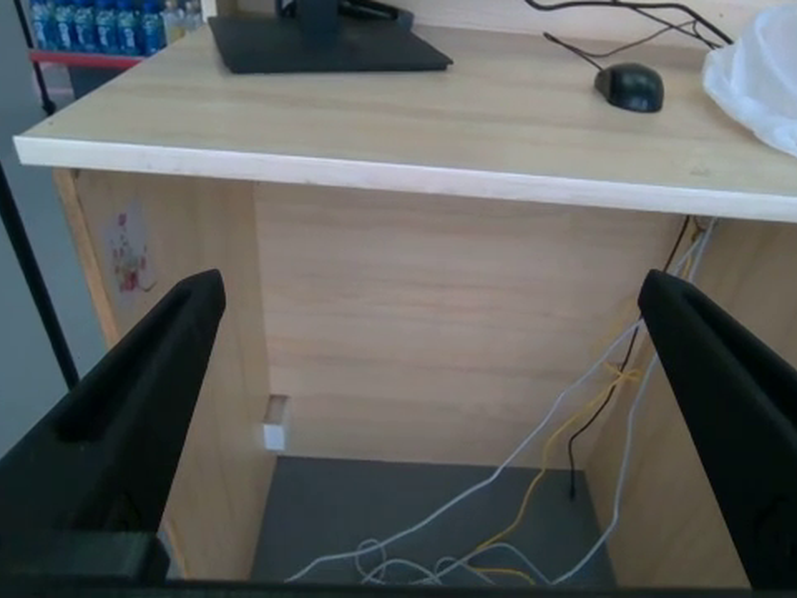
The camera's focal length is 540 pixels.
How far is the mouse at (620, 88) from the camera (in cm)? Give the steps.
Actual size ~ 6.0 cm
Edge pixels: (596, 88), (663, 88)
Apparent size = 663 - 596 = 67 px
Depth = focal length * actual size / apparent size = 540 * 6.0 / 67 = 48.4 cm
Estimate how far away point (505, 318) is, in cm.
102.1
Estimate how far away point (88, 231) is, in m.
0.433
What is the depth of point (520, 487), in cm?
123.9
